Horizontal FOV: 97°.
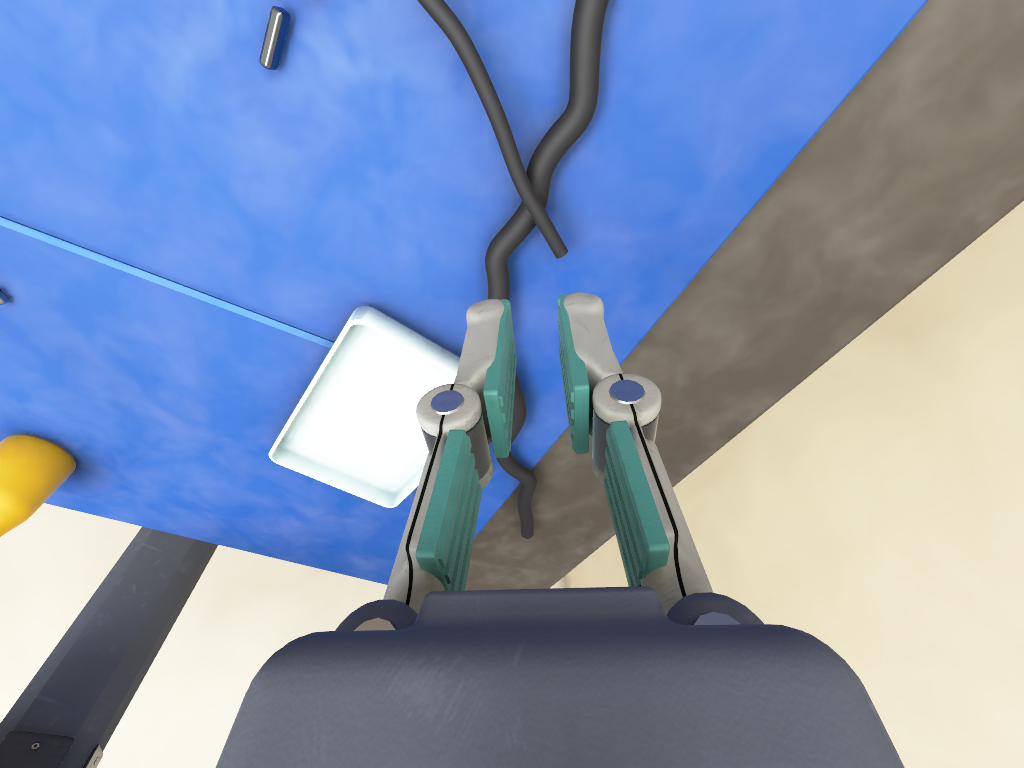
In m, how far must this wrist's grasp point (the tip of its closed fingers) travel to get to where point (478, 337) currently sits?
0.02

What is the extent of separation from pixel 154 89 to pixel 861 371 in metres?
1.24

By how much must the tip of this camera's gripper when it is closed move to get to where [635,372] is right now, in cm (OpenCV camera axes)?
(8.7, -0.1, 21.2)

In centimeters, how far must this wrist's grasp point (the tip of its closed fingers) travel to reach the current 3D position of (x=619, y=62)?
17.2

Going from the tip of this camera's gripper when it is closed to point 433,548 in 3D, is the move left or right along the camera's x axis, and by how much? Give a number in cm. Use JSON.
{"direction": "left", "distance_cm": 2.1}

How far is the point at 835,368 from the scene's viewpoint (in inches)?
42.07

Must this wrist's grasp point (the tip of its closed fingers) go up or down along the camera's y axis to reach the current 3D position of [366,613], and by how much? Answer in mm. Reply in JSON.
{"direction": "down", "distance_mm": 43}

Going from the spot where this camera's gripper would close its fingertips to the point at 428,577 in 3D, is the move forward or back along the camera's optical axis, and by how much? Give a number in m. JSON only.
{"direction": "back", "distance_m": 0.056}

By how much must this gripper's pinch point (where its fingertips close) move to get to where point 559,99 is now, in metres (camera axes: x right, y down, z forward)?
(0.016, -0.134, 0.092)

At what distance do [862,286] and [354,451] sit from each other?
403 millimetres

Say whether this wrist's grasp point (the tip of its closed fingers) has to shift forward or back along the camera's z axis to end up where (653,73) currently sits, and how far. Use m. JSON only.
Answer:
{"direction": "forward", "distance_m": 0.084}

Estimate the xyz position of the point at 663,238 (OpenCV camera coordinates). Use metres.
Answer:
(0.091, -0.087, 0.273)

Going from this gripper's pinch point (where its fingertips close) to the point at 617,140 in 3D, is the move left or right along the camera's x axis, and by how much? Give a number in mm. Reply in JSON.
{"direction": "right", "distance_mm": 48}

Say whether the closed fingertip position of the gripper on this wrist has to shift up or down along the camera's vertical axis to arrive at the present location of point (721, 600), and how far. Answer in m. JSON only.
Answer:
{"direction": "down", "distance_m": 0.039}

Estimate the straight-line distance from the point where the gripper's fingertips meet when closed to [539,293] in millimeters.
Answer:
171

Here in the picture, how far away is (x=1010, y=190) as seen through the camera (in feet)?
0.84

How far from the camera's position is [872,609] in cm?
82.9

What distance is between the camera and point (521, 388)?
0.34 metres

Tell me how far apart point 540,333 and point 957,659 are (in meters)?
0.90

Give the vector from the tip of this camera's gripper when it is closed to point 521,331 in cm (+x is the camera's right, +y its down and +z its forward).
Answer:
(-0.1, -2.9, 18.3)
